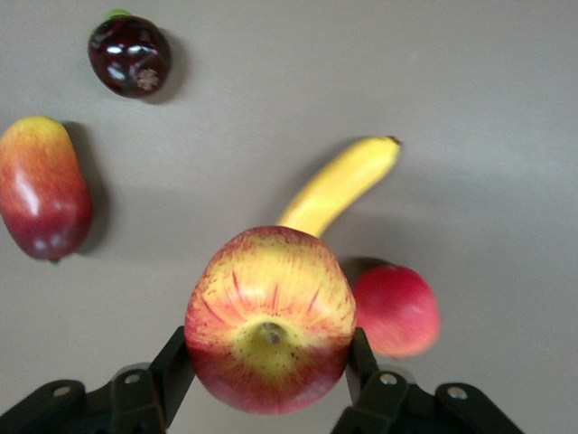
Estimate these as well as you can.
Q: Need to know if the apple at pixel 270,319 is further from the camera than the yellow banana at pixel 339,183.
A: no
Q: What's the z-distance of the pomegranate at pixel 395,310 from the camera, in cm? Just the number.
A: 28.0
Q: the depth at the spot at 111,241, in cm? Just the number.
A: 33.8
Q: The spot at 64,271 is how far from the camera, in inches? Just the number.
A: 13.5
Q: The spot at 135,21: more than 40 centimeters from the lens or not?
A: no
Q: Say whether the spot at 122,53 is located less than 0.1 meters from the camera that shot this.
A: no
